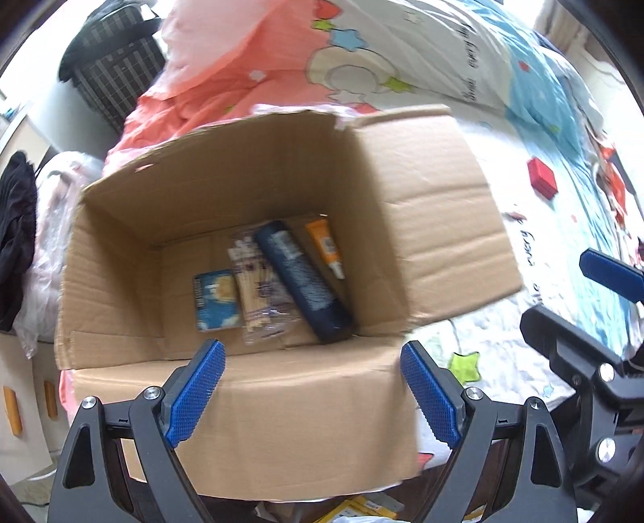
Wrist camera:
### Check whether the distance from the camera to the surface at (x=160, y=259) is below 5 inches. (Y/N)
N.

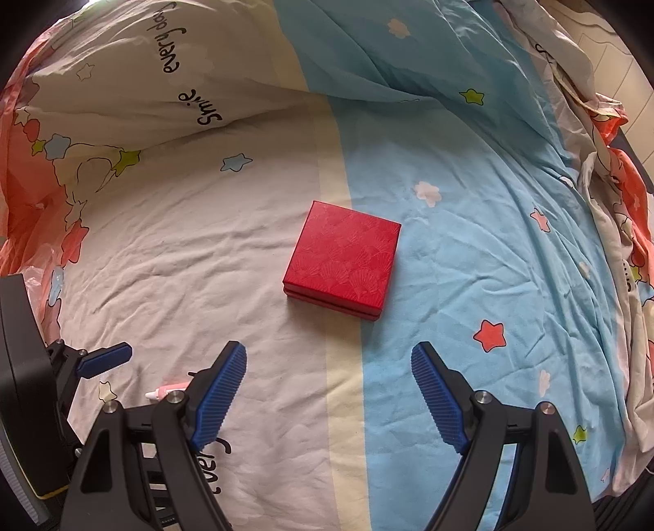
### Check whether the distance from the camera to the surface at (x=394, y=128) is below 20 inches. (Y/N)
Y.

